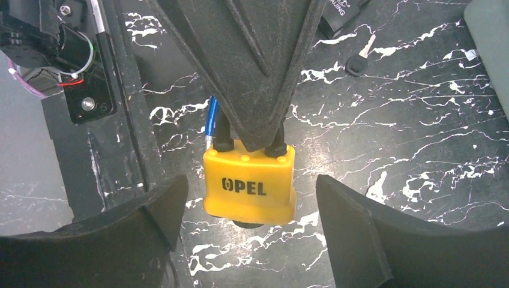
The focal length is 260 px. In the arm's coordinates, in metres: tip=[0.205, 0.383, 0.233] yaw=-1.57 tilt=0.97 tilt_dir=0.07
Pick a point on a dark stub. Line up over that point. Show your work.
Dark stub: at (247, 223)
Spot straight below the gripper: (241, 177)
Offset right in the image ≈ 0.004 m
Offset up in the image ≈ -0.025 m
Image right, in the arm's axes = (cos(yaw), sin(yaw)) = (cos(-1.57), sin(-1.57)) = (0.001, -1.000)
Image up, in the arm's axes = (-sin(yaw), cos(yaw)) = (1.000, 0.001)
Move = offset right * image right + offset up * image up = 0.004 * (0.001, -1.000) + (-0.025) * (1.000, 0.001) = (-0.025, -0.004) m
Goal = tip + move = (0.205, 0.383) + (-0.025, -0.004) = (0.180, 0.379) m
Distance to move = sqrt((-0.025)^2 + (-0.004)^2) = 0.025 m
Lined up before moving (within 0.02 m)? 0.025 >= 0.02, so no
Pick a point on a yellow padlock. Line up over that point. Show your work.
Yellow padlock: at (248, 186)
Spot straight below the gripper: (241, 177)
Offset right in the image ≈ 0.007 m
Offset up in the image ≈ -0.004 m
Image right, in the arm's axes = (cos(yaw), sin(yaw)) = (cos(-1.57), sin(-1.57)) = (0.001, -1.000)
Image up, in the arm's axes = (-sin(yaw), cos(yaw)) = (1.000, 0.001)
Move = offset right * image right + offset up * image up = 0.007 * (0.001, -1.000) + (-0.004) * (1.000, 0.001) = (-0.004, -0.007) m
Goal = tip + move = (0.205, 0.383) + (-0.004, -0.007) = (0.201, 0.376) m
Distance to move = sqrt((-0.004)^2 + (-0.007)^2) = 0.008 m
Lined up before moving (within 0.02 m)? 0.008 < 0.02, so yes
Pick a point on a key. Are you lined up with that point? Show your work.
Key: at (361, 60)
Spot straight below the gripper: (241, 177)
Offset right in the image ≈ 0.135 m
Offset up in the image ≈ 0.151 m
Image right, in the arm's axes = (cos(yaw), sin(yaw)) = (cos(-1.57), sin(-1.57)) = (0.001, -1.000)
Image up, in the arm's axes = (-sin(yaw), cos(yaw)) = (1.000, 0.001)
Move = offset right * image right + offset up * image up = 0.135 * (0.001, -1.000) + 0.151 * (1.000, 0.001) = (0.151, -0.135) m
Goal = tip + move = (0.205, 0.383) + (0.151, -0.135) = (0.356, 0.248) m
Distance to move = sqrt(0.151^2 + (-0.135)^2) = 0.203 m
Lined up (within 0.02 m)? 0.203 >= 0.02, so no
